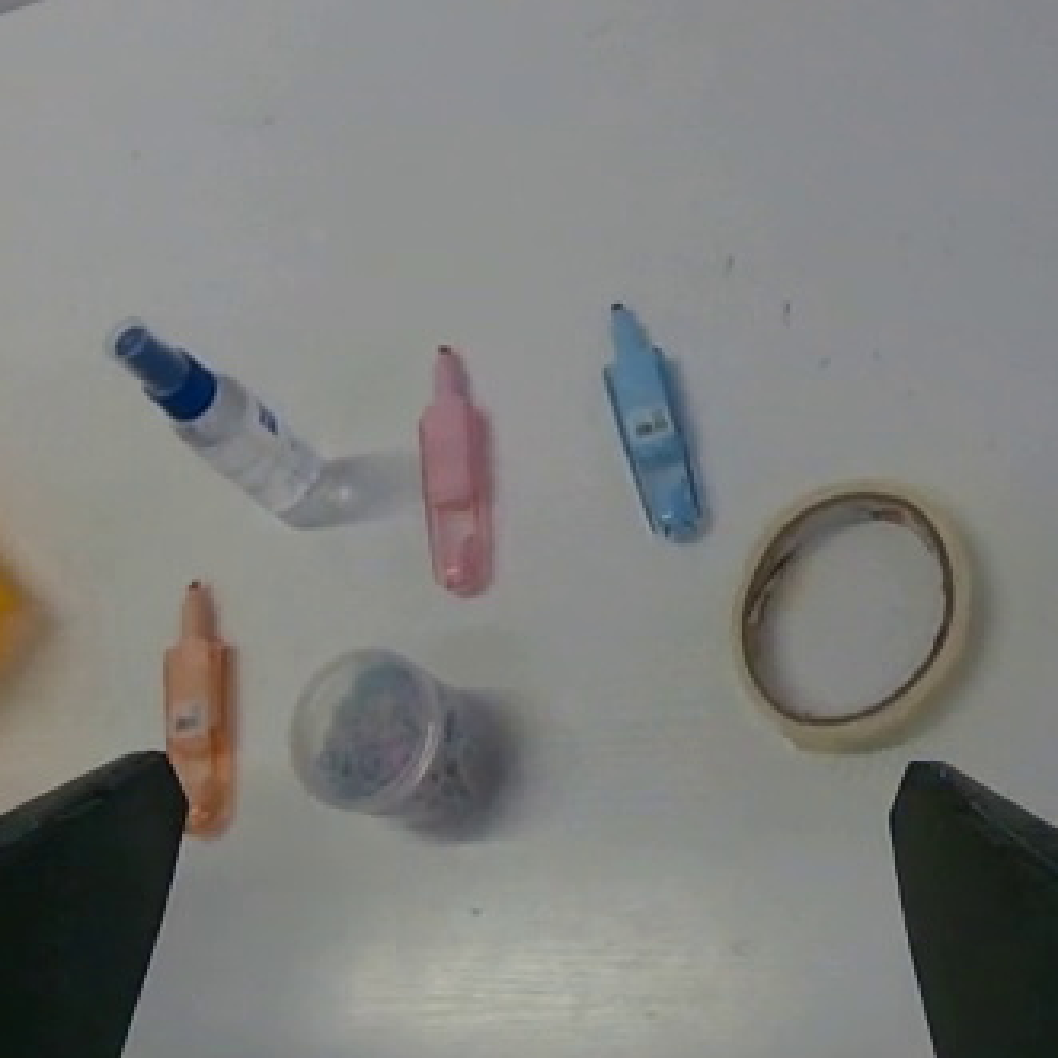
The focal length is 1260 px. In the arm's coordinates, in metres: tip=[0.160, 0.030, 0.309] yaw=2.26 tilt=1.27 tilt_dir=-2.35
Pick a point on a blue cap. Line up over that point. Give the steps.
Blue cap: at (171, 372)
Going straight down, the gripper lands at: (864, 1008)
Error right in the picture ~ -0.213 m
Error up in the picture ~ 0.216 m
Picture right, in the arm's axes = (cos(yaw), sin(yaw)) = (cos(2.26), sin(2.26)) = (-0.636, 0.772)
Picture up, in the arm's axes = (-sin(yaw), cos(yaw)) = (-0.772, -0.636)
Move = error right * picture right + error up * picture up = -0.213 * (-0.636, 0.772) + 0.216 * (-0.772, -0.636) = (-0.031, -0.302) m
Target = tip + move = (0.160, 0.030) + (-0.031, -0.302) = (0.129, -0.272) m
Distance to move = sqrt((-0.031)**2 + (-0.302)**2) = 0.304 m
Already lined up (within 0.02 m)? 0.304 >= 0.02, so no
